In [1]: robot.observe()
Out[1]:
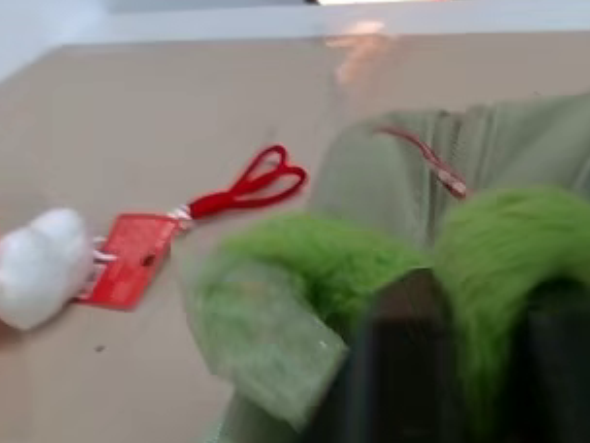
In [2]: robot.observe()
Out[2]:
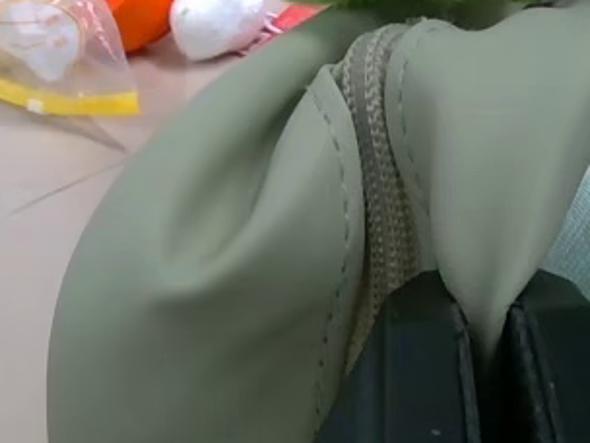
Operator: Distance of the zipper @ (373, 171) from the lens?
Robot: 4.0 in
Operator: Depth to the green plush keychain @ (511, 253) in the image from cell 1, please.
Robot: 3.3 in
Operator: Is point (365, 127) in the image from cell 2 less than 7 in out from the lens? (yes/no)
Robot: Yes
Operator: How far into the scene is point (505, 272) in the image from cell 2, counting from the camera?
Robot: 3.3 in
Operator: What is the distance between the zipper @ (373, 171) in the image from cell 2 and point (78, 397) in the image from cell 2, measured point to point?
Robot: 1.9 in
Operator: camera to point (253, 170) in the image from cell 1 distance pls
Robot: 19.9 in
